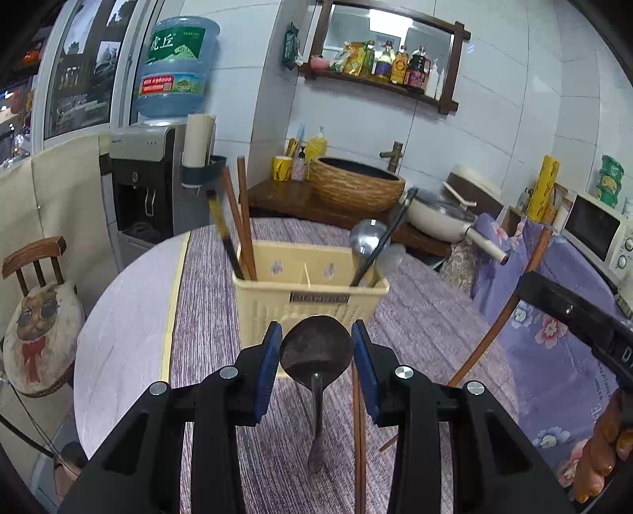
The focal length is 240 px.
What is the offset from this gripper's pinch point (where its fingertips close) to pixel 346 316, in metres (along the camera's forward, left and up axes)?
(0.099, -0.028, -0.014)

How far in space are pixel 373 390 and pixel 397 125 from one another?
121.1 centimetres

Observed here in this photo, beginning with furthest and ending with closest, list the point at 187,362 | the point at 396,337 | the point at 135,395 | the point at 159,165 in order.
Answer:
the point at 159,165 > the point at 396,337 > the point at 187,362 > the point at 135,395

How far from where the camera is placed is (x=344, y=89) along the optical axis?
3.067ft

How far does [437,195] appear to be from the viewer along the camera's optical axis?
2.774ft

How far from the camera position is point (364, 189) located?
30.14 inches

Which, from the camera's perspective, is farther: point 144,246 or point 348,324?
point 144,246

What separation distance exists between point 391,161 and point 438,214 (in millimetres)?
419

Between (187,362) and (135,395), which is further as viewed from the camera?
(187,362)

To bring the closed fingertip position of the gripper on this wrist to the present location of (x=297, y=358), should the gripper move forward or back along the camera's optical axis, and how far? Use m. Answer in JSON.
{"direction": "back", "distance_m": 0.026}

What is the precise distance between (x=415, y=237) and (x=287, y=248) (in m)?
0.649

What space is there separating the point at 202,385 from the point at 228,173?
0.636ft

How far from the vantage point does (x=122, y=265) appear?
0.817 metres

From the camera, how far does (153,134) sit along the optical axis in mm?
517

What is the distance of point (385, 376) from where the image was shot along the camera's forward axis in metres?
0.076

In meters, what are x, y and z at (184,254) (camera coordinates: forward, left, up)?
(0.446, 0.274, 0.022)

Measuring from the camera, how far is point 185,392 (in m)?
0.067

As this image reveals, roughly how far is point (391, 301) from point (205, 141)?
2.213 feet

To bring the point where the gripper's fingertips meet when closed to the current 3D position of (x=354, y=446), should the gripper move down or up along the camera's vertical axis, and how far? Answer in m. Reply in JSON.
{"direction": "down", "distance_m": 0.171}

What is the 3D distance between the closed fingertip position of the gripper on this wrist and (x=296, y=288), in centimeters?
7.2

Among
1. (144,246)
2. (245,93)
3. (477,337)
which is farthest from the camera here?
(144,246)

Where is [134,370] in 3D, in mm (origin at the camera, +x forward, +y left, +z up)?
(224, 235, -135)

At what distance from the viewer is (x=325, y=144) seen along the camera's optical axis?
1058 millimetres

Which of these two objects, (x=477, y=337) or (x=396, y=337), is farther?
(x=477, y=337)

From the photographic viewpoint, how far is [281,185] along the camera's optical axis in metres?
0.976

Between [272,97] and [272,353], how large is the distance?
100.7 cm

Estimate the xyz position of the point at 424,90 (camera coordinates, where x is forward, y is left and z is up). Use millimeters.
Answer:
(786, -472, 771)
